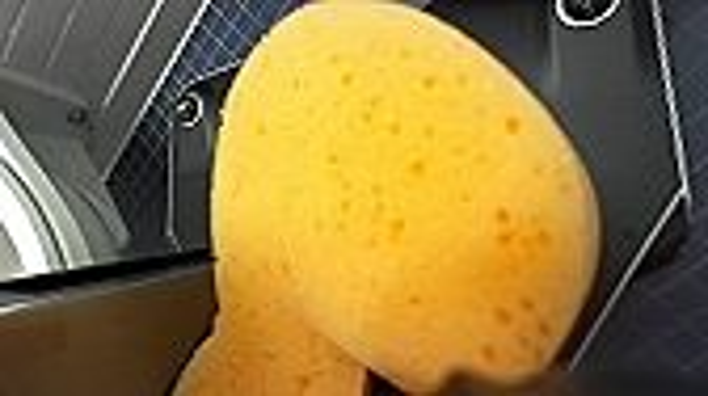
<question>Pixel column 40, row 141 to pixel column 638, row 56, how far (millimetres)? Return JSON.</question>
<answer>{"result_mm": 1055}</answer>
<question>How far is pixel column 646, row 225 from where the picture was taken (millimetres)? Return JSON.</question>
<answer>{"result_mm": 332}</answer>
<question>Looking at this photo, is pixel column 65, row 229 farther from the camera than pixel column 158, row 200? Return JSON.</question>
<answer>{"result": false}</answer>
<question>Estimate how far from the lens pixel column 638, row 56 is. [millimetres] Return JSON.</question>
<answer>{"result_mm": 340}</answer>
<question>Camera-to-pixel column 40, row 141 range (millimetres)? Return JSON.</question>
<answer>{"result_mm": 807}</answer>
